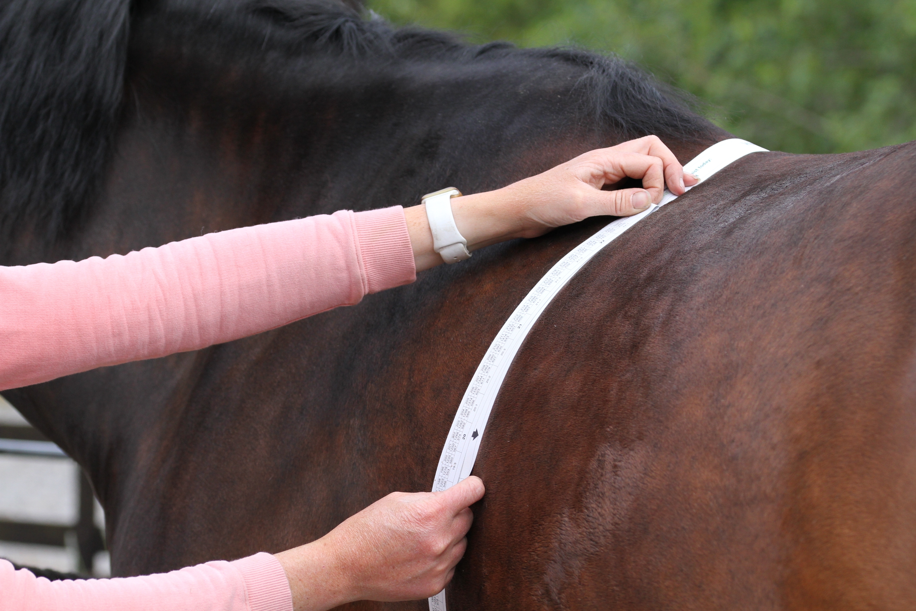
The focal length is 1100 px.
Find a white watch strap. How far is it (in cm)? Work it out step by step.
Pixel: (445, 225)
Edge pixels: (436, 191), (454, 262)
Apparent span = √((454 - 436)² + (262 - 191)²) = 73 px
Real span ≈ 6.7 cm
Distance = focal length × real span / apparent span = 1100 × 6.7 / 73 = 101.0 cm
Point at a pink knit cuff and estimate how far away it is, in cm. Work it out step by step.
Pixel: (385, 248)
Edge pixels: (377, 210), (392, 288)
Apparent span = √((392 - 377)² + (288 - 210)²) = 79 px
Real span ≈ 7.2 cm
Distance = focal length × real span / apparent span = 1100 × 7.2 / 79 = 100.3 cm
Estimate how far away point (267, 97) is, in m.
1.30
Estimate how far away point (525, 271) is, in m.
1.01
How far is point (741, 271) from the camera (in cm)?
84.6
